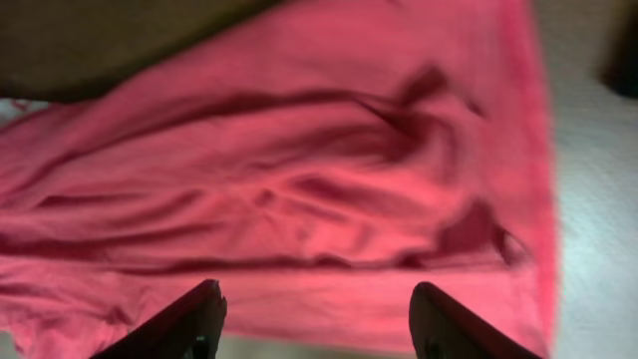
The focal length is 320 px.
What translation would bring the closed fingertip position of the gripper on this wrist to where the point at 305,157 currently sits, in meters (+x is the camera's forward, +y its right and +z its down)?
(0.116, -0.007, -0.049)

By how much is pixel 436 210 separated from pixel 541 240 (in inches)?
2.98

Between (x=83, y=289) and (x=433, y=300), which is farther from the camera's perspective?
(x=83, y=289)

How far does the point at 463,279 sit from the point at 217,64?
229 millimetres

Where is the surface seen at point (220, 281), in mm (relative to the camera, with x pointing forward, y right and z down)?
(281, -83, 90)

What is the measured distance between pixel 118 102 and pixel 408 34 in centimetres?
19.6

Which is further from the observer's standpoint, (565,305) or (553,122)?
(565,305)

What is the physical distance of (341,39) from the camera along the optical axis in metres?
0.195

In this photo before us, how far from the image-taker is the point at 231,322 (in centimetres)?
32.6

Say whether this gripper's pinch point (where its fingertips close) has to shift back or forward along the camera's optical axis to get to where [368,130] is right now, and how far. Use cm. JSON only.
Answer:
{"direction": "forward", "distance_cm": 10.8}

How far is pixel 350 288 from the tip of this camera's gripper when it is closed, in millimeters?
185

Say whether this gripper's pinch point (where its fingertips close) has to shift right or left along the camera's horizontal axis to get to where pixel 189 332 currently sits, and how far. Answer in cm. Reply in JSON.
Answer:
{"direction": "left", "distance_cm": 2.8}

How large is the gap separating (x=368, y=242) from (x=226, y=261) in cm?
11.9

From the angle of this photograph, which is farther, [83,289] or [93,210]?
[83,289]

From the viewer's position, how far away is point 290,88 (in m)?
0.200

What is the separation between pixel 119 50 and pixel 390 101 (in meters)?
0.196

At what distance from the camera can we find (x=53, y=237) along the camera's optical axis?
0.988 feet

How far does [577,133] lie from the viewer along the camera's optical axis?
187mm

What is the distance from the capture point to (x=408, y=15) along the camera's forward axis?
181 mm

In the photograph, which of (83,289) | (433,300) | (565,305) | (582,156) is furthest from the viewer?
(83,289)

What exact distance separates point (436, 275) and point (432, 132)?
11.1 cm

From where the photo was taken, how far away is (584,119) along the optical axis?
0.183 meters

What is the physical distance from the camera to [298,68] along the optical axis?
197 mm

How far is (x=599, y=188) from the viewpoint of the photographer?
0.197 m

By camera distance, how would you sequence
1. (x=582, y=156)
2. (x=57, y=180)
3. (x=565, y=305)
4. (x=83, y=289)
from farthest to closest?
(x=83, y=289), (x=57, y=180), (x=565, y=305), (x=582, y=156)

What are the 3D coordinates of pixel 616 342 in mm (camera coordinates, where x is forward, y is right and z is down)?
(238, 222, 121)

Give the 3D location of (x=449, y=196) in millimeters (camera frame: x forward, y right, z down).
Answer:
(212, 87, 12)
